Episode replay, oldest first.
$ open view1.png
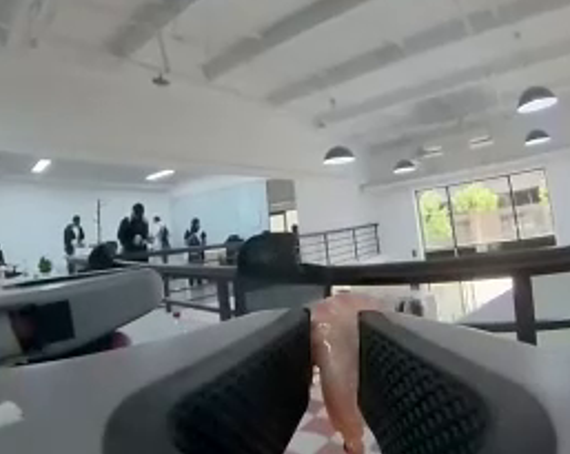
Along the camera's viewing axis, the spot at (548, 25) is 3.34 metres out.
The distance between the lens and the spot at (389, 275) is 1.12 metres.
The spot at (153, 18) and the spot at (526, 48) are 5.56 metres apart.
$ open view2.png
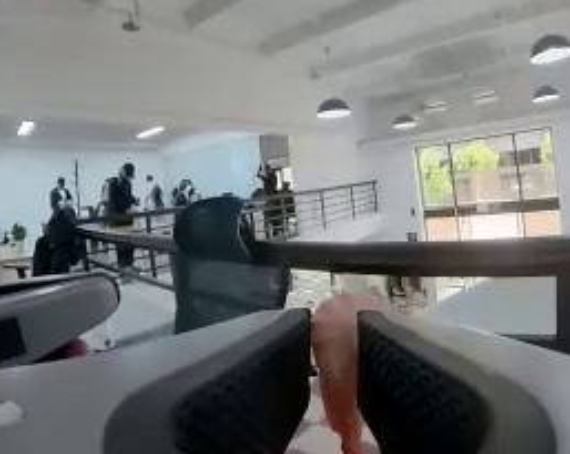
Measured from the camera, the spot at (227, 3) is 3.66 metres away.
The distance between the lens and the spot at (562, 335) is 0.54 metres.
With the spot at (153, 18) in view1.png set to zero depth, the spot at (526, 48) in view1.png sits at 0.79 metres.
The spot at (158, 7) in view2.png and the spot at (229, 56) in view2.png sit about 1.50 metres from each other.
